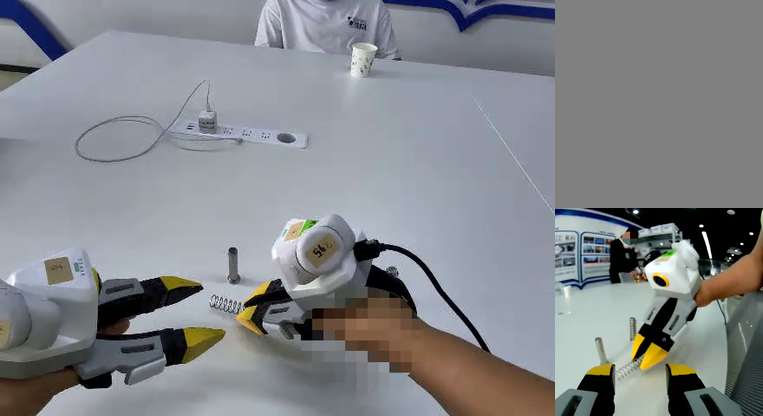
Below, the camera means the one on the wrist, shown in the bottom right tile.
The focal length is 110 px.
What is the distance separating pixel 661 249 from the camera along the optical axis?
309.8 cm

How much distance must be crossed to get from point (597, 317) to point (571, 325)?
0.102 m

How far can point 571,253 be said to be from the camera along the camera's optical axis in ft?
4.784

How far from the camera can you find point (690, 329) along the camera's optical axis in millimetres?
328

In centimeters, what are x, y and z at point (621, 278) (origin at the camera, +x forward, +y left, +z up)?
(144.6, 50.5, 45.5)

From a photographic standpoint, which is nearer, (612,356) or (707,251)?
(612,356)

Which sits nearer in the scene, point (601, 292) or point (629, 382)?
point (629, 382)

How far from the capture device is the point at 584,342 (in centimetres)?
22.2

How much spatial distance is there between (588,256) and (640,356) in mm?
2480

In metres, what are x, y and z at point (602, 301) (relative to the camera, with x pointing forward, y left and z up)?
(0.548, 0.298, 0.056)

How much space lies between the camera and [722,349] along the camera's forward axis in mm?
238

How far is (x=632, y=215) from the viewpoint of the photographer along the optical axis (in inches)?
96.58

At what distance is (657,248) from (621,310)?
3.320m

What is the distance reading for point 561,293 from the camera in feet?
2.908

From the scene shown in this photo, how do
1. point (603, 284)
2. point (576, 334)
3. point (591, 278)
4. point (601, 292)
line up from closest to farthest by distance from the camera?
point (576, 334), point (601, 292), point (591, 278), point (603, 284)

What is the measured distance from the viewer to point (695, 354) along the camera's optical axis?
0.224m

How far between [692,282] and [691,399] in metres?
0.139

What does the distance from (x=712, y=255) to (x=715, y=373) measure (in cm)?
457.7

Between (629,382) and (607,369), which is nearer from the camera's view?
(607,369)

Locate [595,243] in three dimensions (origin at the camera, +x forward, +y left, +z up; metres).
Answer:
(1.845, 1.300, 1.517)

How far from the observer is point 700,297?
7.24 inches

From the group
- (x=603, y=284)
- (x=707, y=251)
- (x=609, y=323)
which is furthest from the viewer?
(x=707, y=251)

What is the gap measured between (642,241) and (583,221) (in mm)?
1670
